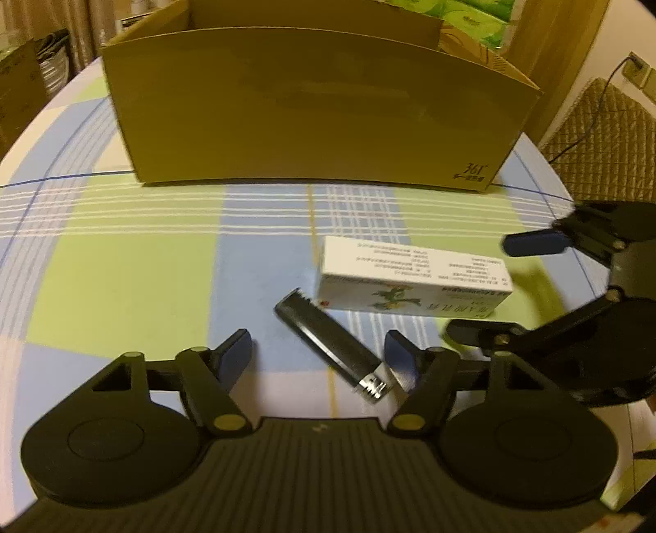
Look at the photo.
- Who's farther from the camera here, the spot at pixel (239, 215) or the spot at pixel (294, 325)? Reply in plain English.
- The spot at pixel (239, 215), it's more distant.
- Please tell me the depth of the spot at pixel (410, 367) as seen from the camera. Reply in plain English.
- Estimated at 4.3 in.
- Determine the distance from the spot at pixel (100, 205) to the spot at pixel (239, 215). Reply in plain English.
- Somewhere around 5.0 in.
- Estimate, in the real 3D scene, the distance from the spot at pixel (410, 367) to the spot at pixel (64, 268). Reply in plain English.
- Somewhere around 9.4 in.
- The spot at pixel (64, 268) and the spot at pixel (534, 71): how much farther off is the second one? Reply in plain English.
- It's 15.3 in farther away.
- depth from camera for the spot at pixel (135, 244)
Reply in plain English.
- That's 7.7 in.
- Looking at this photo, what's the depth of the spot at pixel (100, 205)? Reply in plain English.
- It's about 8.2 in away.
- Estimate the distance that separates the spot at pixel (534, 71) and the spot at pixel (135, 244). Reply in plain English.
- ~37.7 in
